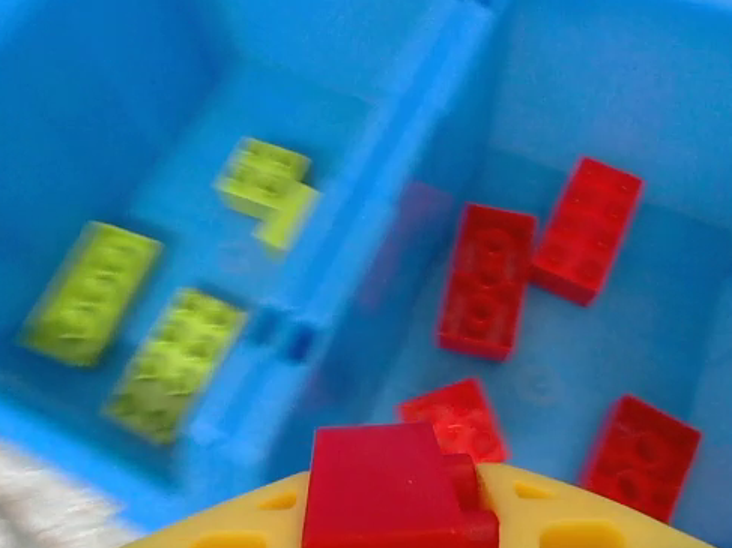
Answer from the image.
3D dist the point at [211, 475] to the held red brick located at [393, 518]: 10.0 cm
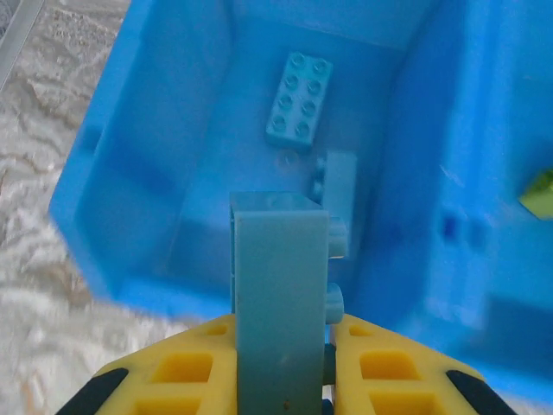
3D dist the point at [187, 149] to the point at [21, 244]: 13.6 cm
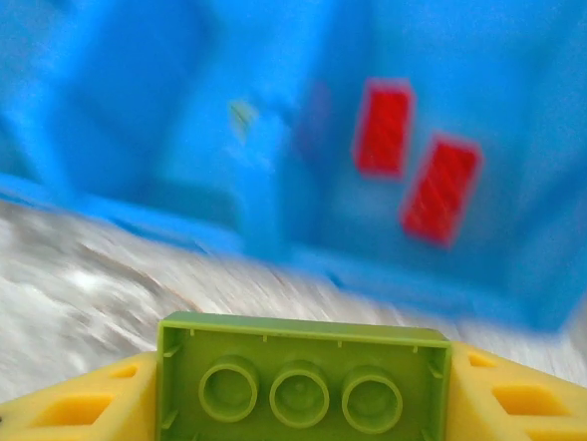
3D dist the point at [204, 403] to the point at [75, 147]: 23.4 cm
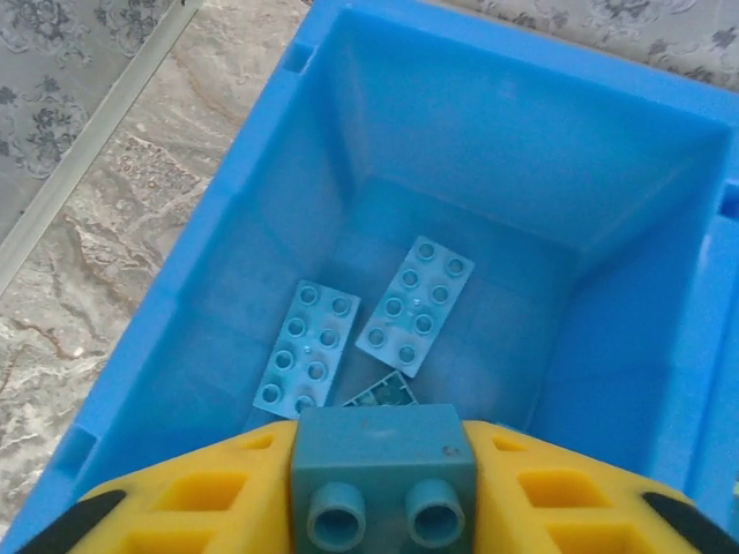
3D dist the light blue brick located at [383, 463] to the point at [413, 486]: 0.6 cm
